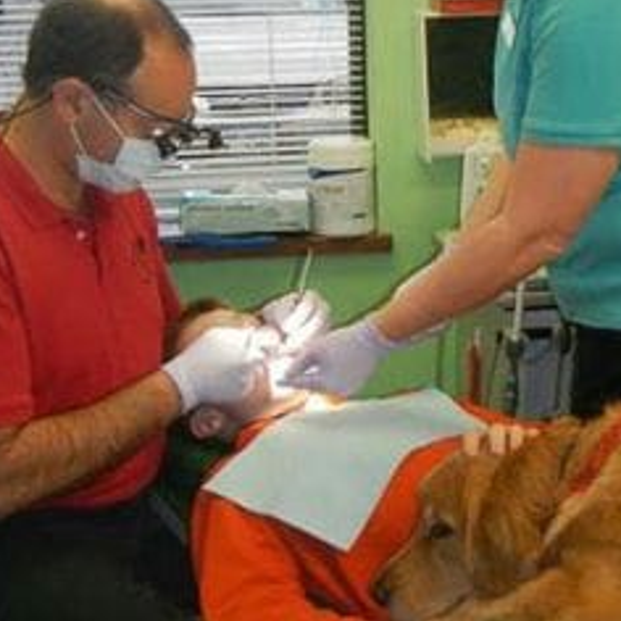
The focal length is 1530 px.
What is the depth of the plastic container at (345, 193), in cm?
305.9
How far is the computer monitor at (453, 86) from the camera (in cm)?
309.2
